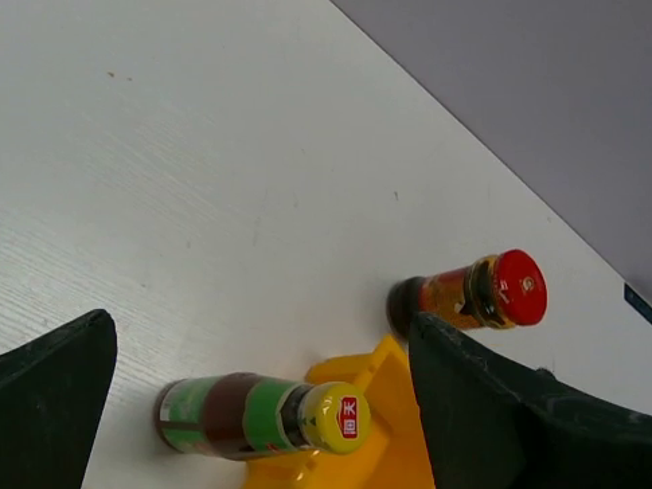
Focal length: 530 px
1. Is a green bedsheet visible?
nope
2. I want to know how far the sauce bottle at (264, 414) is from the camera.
268mm
